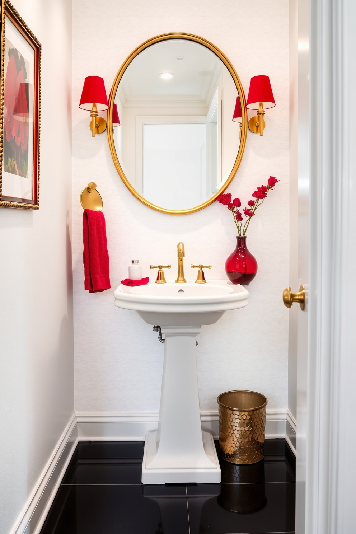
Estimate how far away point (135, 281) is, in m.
1.949
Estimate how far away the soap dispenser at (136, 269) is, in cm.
199.3
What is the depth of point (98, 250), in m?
1.916
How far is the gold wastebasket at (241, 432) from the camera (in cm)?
192.6
